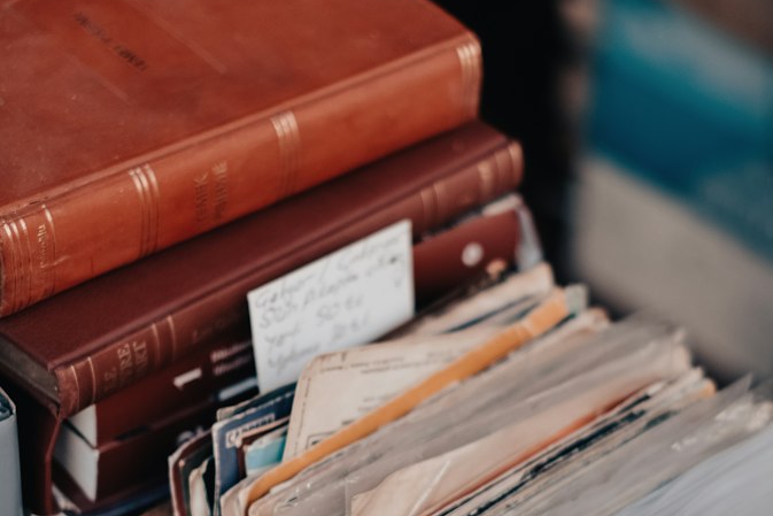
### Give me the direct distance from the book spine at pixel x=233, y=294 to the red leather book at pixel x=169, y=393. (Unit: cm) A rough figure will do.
5

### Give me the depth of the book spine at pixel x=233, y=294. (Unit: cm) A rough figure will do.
108

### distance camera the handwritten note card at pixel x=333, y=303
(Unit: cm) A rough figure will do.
112

